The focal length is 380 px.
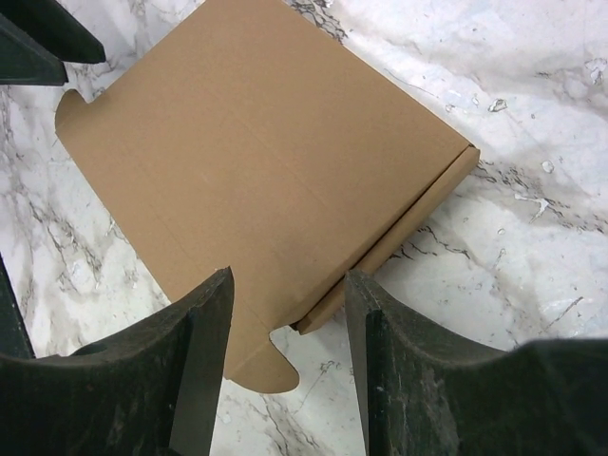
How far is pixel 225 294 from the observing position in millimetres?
129

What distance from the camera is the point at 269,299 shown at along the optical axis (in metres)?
0.181

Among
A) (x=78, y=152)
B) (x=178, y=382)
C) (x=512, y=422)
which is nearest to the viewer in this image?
(x=512, y=422)

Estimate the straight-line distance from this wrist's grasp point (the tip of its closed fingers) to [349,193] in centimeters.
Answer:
6.0

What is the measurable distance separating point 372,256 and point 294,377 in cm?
7.0

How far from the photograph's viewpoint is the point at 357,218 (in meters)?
0.183

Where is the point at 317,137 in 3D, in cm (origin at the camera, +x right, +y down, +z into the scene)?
(0.6, -4.9, 19.9)

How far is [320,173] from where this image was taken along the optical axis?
0.633 ft

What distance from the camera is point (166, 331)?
8.4 centimetres

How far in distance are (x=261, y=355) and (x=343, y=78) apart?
15.0 cm

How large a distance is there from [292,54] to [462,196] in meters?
0.126

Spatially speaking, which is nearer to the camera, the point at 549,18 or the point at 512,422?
the point at 512,422

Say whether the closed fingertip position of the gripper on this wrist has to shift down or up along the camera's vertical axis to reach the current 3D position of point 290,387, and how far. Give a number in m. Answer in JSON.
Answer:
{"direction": "down", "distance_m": 0.056}

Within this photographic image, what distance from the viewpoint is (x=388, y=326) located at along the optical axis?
8.8 centimetres

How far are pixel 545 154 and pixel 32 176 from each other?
0.436 meters

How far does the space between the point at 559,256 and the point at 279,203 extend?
142 millimetres

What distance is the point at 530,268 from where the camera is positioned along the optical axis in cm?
18.8

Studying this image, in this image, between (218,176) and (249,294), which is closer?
(249,294)

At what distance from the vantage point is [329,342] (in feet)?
0.748

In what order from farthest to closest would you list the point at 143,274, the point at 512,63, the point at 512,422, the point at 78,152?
the point at 143,274 → the point at 78,152 → the point at 512,63 → the point at 512,422

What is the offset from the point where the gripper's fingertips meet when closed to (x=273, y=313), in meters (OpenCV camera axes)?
(-0.009, 0.022, 0.030)

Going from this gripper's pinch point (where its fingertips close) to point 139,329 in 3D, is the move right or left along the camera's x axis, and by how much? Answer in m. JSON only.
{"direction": "left", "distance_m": 0.032}

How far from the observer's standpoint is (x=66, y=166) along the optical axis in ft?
1.143

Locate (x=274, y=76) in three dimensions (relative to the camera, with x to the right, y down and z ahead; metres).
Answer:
(-0.018, -0.088, 0.214)

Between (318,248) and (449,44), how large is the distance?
143mm

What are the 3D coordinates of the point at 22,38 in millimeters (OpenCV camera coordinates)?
(-153, -103, 200)
